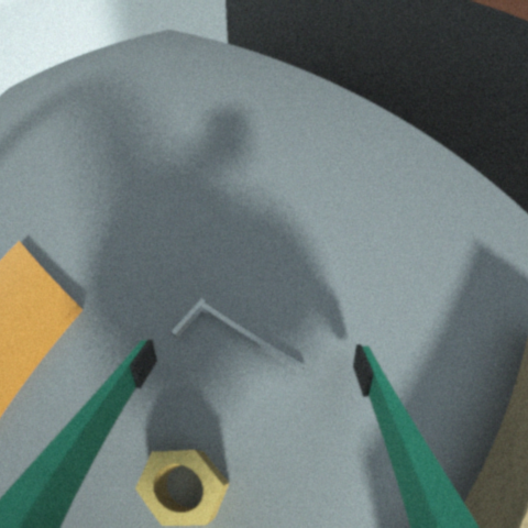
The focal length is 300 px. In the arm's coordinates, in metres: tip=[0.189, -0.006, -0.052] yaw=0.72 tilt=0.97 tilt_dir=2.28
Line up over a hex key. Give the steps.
Hex key: pixel (239, 331)
Spot straight below the gripper: (253, 366)
Error right in the picture ≈ -0.006 m
Error up in the picture ≈ 0.013 m
Picture right, in the arm's axes = (cos(yaw), sin(yaw)) = (cos(0.72), sin(0.72)) = (0.752, 0.659)
Picture up, in the arm's axes = (-sin(yaw), cos(yaw)) = (-0.659, 0.752)
Move = error right × picture right + error up × picture up = -0.006 × (0.752, 0.659) + 0.013 × (-0.659, 0.752) = (-0.013, 0.006) m
Goal = tip + move = (0.189, -0.006) + (-0.013, 0.006) = (0.176, 0.000) m
Distance to move = √((-0.013)² + 0.006²) = 0.014 m
Already lined up (within 0.02 m)? 0.014 < 0.02, so yes
